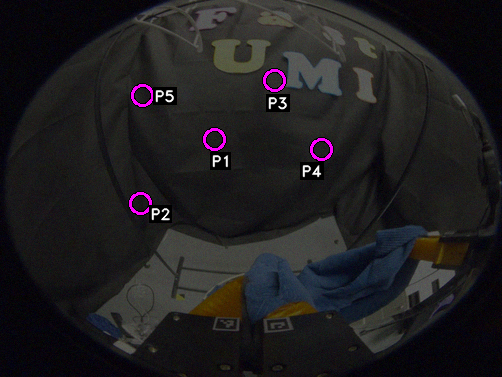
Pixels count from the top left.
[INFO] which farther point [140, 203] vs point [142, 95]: point [140, 203]
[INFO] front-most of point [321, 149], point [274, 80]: point [274, 80]
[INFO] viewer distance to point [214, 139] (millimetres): 848
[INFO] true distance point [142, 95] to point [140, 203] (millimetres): 735
